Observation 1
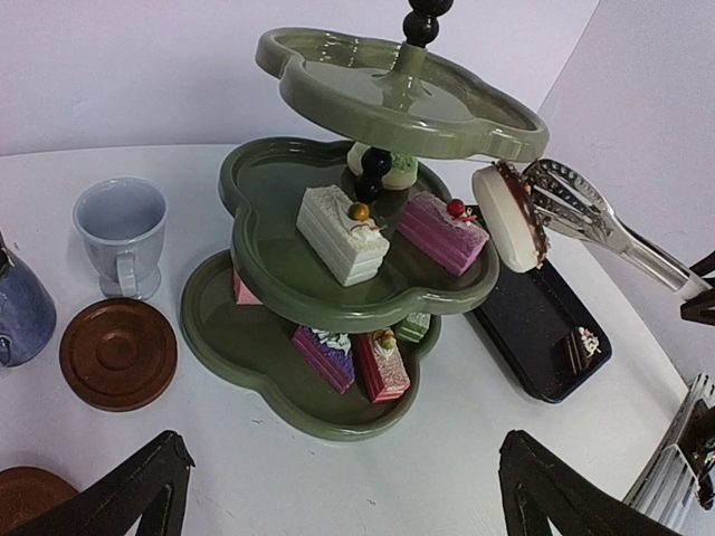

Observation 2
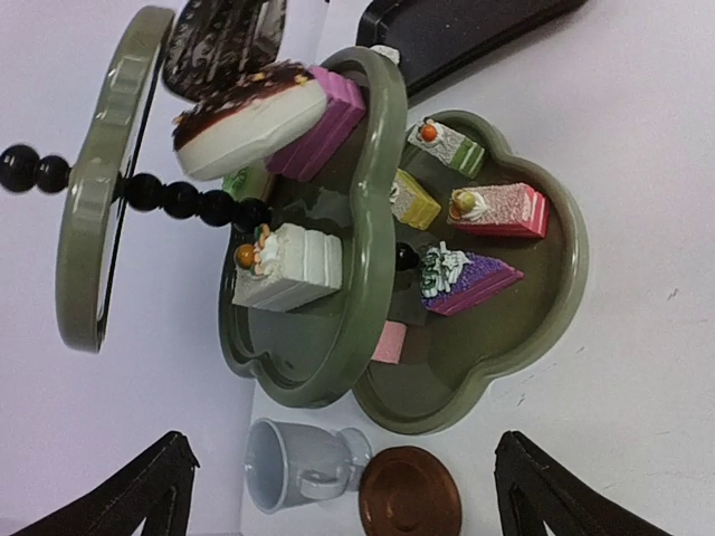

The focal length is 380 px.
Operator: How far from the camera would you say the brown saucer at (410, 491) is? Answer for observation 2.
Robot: 26.1 cm
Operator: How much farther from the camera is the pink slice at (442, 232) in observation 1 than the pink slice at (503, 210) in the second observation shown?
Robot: 6.2 cm
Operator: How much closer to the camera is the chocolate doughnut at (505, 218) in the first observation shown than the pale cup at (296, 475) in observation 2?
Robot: 6.1 cm
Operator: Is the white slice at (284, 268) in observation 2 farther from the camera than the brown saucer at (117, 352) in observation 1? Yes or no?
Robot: No
